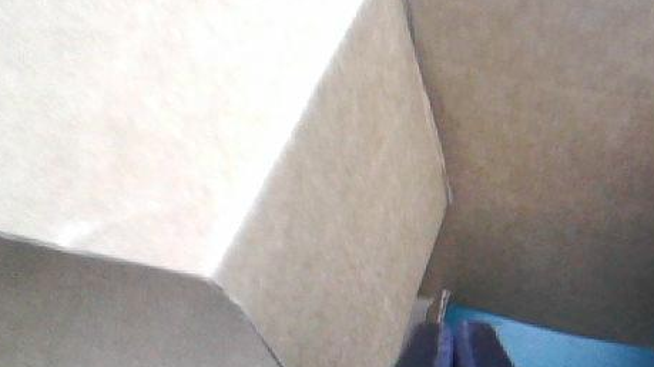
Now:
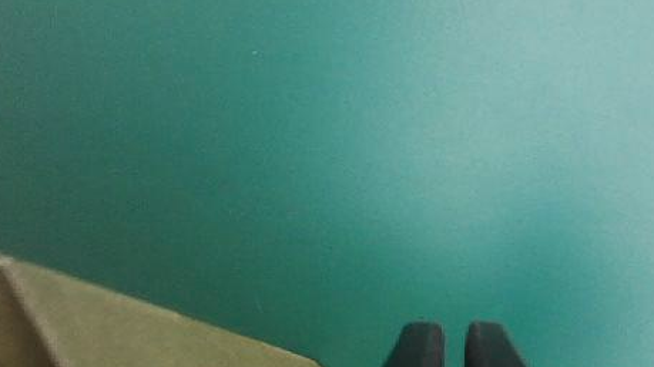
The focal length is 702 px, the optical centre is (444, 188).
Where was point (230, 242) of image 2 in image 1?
hidden
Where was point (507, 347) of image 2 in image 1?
on the gripper
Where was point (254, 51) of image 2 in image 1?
out of view
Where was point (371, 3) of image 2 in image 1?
out of view
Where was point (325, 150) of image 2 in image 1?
hidden
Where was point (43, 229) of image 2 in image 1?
hidden
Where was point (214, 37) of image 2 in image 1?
out of view
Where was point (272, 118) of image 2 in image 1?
hidden
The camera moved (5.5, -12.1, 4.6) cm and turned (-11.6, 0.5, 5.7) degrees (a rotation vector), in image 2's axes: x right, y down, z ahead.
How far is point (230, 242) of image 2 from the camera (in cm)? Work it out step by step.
In image 1: hidden, so can't triangulate
Depth by eye ≈ 29.2 cm
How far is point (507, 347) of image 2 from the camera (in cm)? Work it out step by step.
In image 1: it moves with the camera, so can't triangulate
Depth by eye ≈ 10.8 cm
